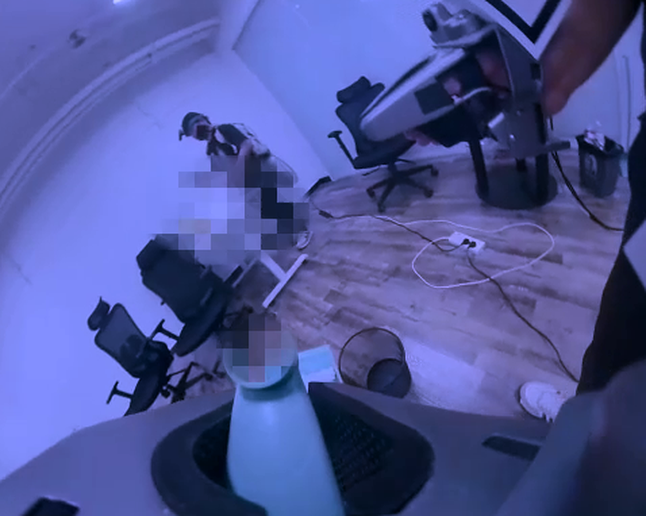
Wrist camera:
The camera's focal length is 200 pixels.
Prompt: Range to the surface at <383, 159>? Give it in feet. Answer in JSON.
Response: {"estimate_ft": 5.0}

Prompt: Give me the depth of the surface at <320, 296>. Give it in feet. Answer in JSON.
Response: {"estimate_ft": 4.6}

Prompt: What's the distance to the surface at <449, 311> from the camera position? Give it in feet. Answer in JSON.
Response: {"estimate_ft": 2.8}

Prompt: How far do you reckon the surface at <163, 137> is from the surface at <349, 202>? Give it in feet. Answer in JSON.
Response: {"estimate_ft": 7.6}

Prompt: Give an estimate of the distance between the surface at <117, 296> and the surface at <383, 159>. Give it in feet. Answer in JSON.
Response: {"estimate_ft": 9.9}

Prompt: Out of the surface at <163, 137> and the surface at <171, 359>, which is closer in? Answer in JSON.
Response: {"estimate": "surface at <171, 359>"}

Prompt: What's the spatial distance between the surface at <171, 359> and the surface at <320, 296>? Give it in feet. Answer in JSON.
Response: {"estimate_ft": 4.3}

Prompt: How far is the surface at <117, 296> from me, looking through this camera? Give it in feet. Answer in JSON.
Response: {"estimate_ft": 5.3}

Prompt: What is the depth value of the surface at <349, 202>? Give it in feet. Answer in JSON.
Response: {"estimate_ft": 7.5}

